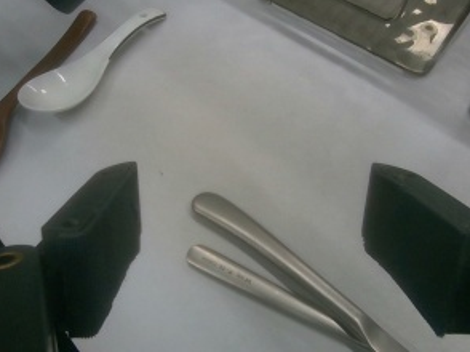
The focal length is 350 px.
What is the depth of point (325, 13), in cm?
25.7
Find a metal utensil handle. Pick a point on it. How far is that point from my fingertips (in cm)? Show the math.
Where the fingertips would meet: pixel (247, 180), depth ~ 11.2 cm
Metal utensil handle: pixel (207, 260), depth ~ 19.1 cm
Ahead = object depth - fingertip depth = 19.1 - 11.2 = 7.9 cm
Right of the fingertips ~ -1.6 cm
Down from the fingertips ~ 4.8 cm
Total distance = sqrt(ahead**2 + right**2 + down**2) = sqrt(7.9**2 + (-1.6)**2 + 4.8**2) = 9.4 cm
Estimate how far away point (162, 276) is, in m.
0.191
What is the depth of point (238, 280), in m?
0.185
